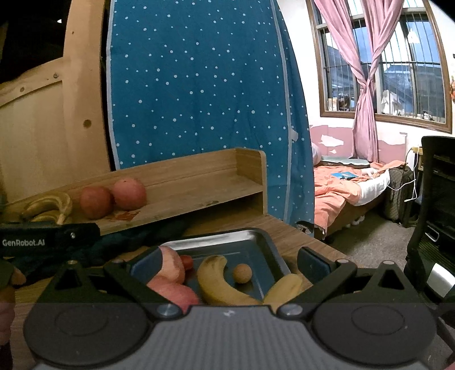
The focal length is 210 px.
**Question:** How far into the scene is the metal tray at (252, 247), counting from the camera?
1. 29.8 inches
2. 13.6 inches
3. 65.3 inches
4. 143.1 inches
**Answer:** 2

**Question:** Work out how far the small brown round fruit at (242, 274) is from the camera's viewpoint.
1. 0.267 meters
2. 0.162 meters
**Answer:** 1

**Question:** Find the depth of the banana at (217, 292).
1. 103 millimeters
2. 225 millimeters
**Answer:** 2

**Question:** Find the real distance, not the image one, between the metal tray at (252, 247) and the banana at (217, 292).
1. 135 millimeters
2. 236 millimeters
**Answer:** 1

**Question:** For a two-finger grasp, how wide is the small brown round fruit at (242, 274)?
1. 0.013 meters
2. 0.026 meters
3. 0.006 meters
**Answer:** 2

